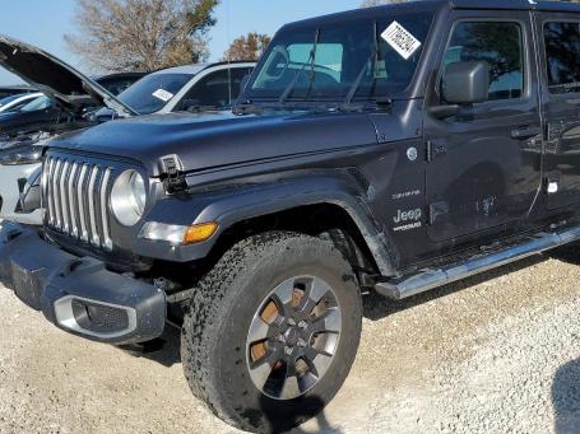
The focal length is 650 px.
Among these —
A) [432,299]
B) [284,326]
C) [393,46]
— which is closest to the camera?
[284,326]

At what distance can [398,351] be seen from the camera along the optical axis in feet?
13.0

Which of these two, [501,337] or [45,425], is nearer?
[45,425]

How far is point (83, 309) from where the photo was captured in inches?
117

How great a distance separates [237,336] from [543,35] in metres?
2.90

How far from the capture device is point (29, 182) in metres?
4.31

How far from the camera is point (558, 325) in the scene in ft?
13.9

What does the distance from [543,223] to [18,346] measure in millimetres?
3598

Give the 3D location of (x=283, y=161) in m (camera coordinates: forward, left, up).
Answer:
(3.05, 0.03, 0.26)

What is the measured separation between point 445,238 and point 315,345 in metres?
1.02

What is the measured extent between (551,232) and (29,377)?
3446mm

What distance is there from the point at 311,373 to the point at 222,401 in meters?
0.54

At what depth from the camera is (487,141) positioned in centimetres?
378

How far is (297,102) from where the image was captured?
157 inches

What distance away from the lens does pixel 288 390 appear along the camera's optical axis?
10.3ft

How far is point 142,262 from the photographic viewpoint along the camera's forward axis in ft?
9.73

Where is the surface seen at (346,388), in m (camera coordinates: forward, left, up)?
(3.56, -0.31, -0.95)

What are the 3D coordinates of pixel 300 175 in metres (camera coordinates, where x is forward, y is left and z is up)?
(3.09, -0.05, 0.20)

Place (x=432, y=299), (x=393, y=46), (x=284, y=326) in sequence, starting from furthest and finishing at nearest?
(x=432, y=299), (x=393, y=46), (x=284, y=326)

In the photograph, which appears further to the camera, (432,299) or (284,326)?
(432,299)

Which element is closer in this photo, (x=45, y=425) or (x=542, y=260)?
(x=45, y=425)

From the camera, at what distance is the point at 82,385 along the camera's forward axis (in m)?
3.78

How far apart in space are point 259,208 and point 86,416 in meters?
1.53
